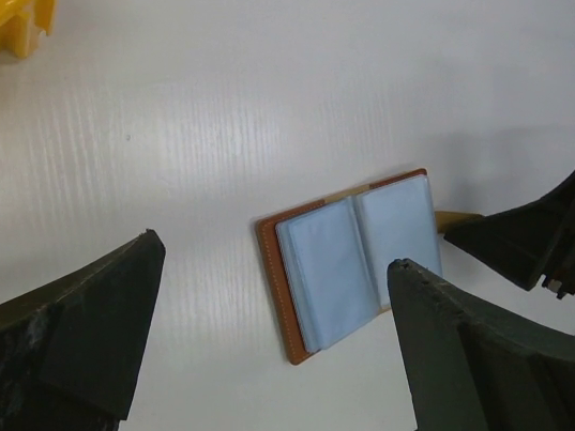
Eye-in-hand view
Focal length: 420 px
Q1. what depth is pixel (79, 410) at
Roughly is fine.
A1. Maybe 4 inches.

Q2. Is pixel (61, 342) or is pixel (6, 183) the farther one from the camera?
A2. pixel (6, 183)

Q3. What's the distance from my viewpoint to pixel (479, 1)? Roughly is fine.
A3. It's 16 inches away.

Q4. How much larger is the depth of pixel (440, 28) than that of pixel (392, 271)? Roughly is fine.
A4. By about 9 inches.

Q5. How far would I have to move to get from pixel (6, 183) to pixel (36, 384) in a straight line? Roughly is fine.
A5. My estimate is 6 inches.

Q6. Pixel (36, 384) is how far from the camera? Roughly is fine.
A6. Somewhere near 3 inches.

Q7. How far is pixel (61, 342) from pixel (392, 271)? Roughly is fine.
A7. 4 inches

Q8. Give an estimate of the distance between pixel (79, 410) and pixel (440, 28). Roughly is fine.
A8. The distance is about 15 inches.

